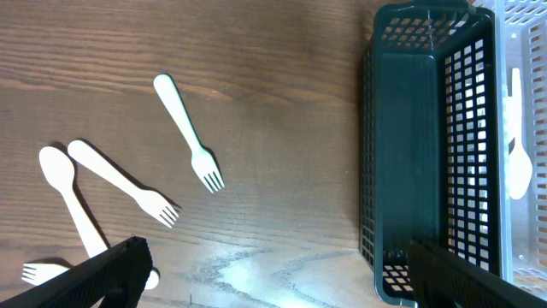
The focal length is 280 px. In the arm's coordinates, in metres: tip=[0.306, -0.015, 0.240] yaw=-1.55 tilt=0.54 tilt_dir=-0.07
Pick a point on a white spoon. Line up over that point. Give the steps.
White spoon: pixel (519, 159)
Where the gripper would land: (264, 197)
Offset right in the picture ≈ 0.326 m
Offset up in the picture ≈ 0.050 m
Picture right, in the arm's axes = (cos(yaw), sin(yaw)) = (cos(-1.55), sin(-1.55)) = (0.021, -1.000)
Picture up, in the arm's axes = (-sin(yaw), cos(yaw)) = (1.000, 0.021)
Move = offset right · picture right + offset up · picture up = 0.326 · (0.021, -1.000) + 0.050 · (1.000, 0.021) = (0.057, -0.325) m
Goal = tip + move = (0.306, -0.015) + (0.057, -0.325) = (0.363, -0.340) m
Distance to move = √(0.057² + (-0.325)²) = 0.330 m
Already lined up (within 0.02 m)? 0.330 ≥ 0.02, so no
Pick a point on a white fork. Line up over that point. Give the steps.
White fork: pixel (206, 168)
Where the gripper would land: (264, 197)
Offset right in the picture ≈ -0.071 m
Offset up in the picture ≈ 0.035 m
Picture right, in the arm's axes = (cos(yaw), sin(yaw)) = (cos(-1.55), sin(-1.55)) = (0.021, -1.000)
Picture up, in the arm's axes = (-sin(yaw), cos(yaw)) = (1.000, 0.021)
Move = offset right · picture right + offset up · picture up = -0.071 · (0.021, -1.000) + 0.035 · (1.000, 0.021) = (0.034, 0.072) m
Goal = tip + move = (0.306, -0.015) + (0.034, 0.072) = (0.340, 0.057) m
Distance to move = √(0.034² + 0.072²) = 0.080 m
Already lined up (within 0.02 m)? 0.080 ≥ 0.02, so no
